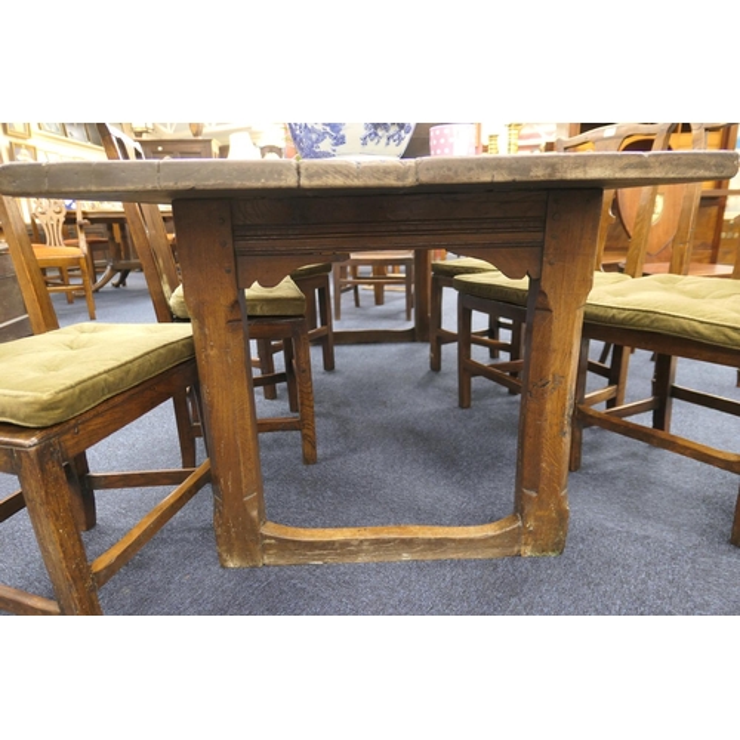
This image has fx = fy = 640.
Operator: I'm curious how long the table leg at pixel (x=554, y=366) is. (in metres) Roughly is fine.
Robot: 0.68 metres
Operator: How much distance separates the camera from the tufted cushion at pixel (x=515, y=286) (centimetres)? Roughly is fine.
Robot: 164 centimetres
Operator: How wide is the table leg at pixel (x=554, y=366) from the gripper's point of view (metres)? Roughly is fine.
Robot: 0.09 metres
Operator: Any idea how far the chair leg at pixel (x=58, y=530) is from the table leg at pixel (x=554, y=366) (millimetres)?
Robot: 896 millimetres
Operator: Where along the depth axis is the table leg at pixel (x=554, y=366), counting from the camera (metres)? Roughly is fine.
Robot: 1.19 metres
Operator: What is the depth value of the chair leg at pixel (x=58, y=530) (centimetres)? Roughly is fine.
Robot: 103 centimetres
